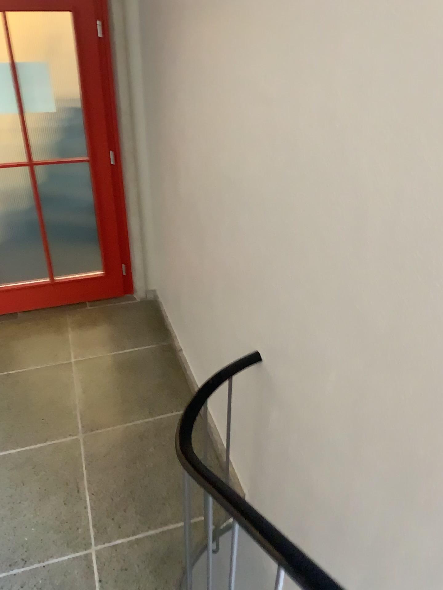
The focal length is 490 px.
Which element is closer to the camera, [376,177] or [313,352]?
[376,177]

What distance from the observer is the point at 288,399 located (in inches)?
62.4

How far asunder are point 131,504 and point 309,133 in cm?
187

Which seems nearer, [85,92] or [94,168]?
[85,92]

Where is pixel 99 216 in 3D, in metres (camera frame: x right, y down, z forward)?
(-0.89, -0.55, 3.54)

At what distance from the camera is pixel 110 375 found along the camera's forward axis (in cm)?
309

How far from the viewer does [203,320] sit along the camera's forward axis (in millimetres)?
2494

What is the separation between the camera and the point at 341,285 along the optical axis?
118cm

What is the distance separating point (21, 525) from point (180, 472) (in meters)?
0.75

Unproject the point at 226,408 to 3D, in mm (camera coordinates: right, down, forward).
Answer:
(16, 484, 2078)

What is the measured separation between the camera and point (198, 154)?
2184 millimetres

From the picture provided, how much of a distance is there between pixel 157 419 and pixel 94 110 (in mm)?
1979

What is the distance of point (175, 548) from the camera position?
2.15 meters

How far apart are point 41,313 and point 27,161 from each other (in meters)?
1.11

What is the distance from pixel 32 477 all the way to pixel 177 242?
1.44 meters

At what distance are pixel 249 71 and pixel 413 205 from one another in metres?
0.85

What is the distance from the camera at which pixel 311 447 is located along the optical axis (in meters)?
1.47

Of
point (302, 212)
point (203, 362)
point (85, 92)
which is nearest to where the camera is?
point (302, 212)

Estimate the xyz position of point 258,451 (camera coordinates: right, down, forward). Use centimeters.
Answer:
(14, 63, 197)

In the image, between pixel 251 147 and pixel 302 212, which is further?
pixel 251 147

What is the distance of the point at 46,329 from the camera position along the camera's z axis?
352cm

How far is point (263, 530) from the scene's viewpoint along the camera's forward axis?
1.81 meters

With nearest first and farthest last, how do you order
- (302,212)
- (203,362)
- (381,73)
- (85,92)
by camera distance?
1. (381,73)
2. (302,212)
3. (203,362)
4. (85,92)
